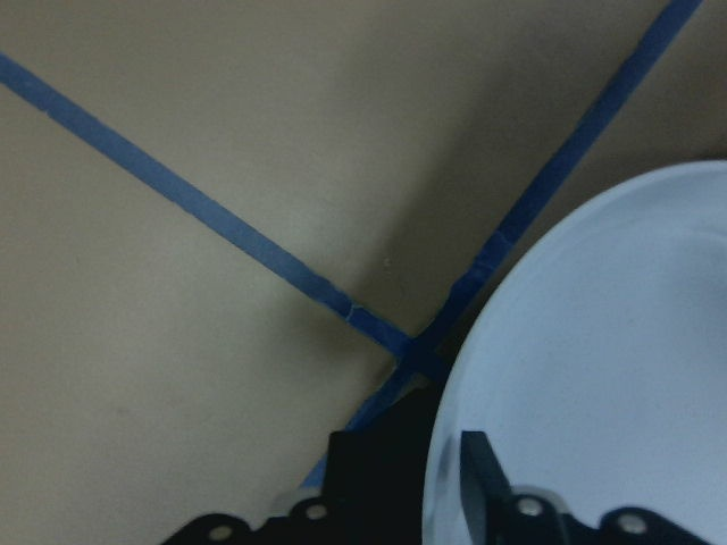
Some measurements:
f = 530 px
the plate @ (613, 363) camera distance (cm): 19.9
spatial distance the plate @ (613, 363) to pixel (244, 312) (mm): 144
